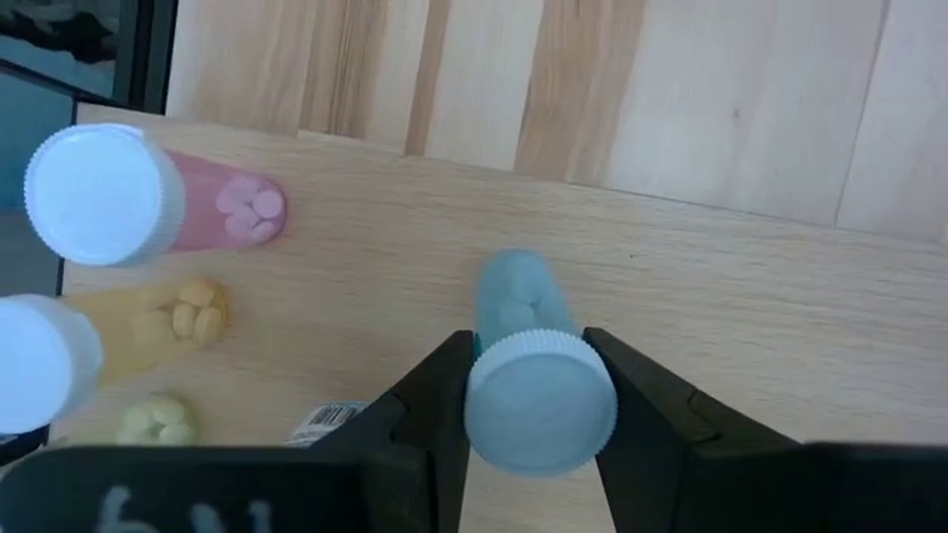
### Which direction should the yellow-green bottle seen at <156, 422> be pushed, away from the camera or toward the camera, so it ends up the same distance from the lens as the teal bottle seen at <532, 372>?
toward the camera

### A time-of-flight sensor at the camera times light round trips. Which gives the shorter round trip: the orange bottle seen at <89, 339> or the yellow-green bottle seen at <156, 422>?
the orange bottle

### From the viewpoint of someone standing in front of the camera but facing away from the lens, on which side, right or left, does the teal bottle seen at <532, 372> sit relative to the yellow-green bottle seen at <156, 422>?
right

### Is the yellow-green bottle seen at <156, 422>'s center x pixel coordinate less than the teal bottle seen at <532, 372>'s?
yes

